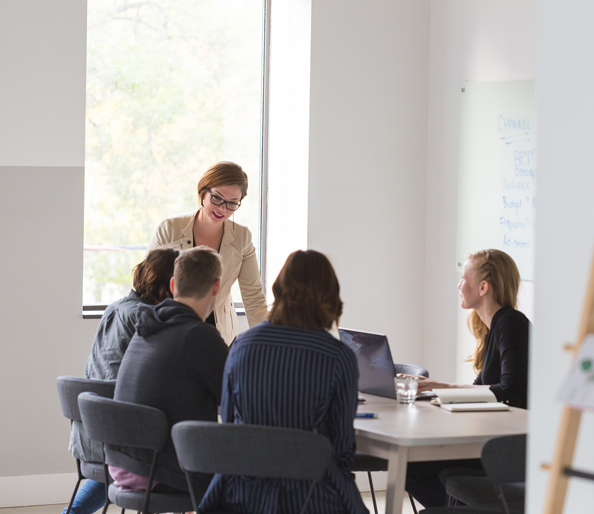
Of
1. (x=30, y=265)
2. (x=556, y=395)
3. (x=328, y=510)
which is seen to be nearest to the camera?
(x=556, y=395)

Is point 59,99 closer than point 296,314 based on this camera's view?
No

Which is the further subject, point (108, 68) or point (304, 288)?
point (108, 68)

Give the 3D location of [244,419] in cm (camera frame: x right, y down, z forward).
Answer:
(-15, 47, 420)

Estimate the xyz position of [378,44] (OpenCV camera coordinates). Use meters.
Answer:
(0.49, -1.28, 8.74)

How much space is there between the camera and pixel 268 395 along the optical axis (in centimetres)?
410

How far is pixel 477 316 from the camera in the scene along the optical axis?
20.1ft

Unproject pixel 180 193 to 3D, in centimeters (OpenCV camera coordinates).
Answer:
(-72, -39, 893)

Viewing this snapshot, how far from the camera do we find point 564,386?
2.87 m

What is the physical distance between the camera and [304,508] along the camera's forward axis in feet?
13.0

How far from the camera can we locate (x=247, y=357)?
4136 millimetres

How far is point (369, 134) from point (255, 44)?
3.36 feet

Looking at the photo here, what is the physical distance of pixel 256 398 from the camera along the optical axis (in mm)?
4121

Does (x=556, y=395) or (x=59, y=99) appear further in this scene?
(x=59, y=99)

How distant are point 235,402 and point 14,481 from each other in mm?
3815

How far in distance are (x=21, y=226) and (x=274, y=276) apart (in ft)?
6.23

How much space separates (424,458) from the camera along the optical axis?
4.20 meters

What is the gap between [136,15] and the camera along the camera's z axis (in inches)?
341

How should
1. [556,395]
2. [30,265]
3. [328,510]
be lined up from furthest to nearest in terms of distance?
1. [30,265]
2. [328,510]
3. [556,395]

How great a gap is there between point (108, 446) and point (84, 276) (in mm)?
3734

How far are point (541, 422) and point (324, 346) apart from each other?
0.82 m

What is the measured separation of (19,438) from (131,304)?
8.81ft

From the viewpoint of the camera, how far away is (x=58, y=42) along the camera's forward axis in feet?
25.5
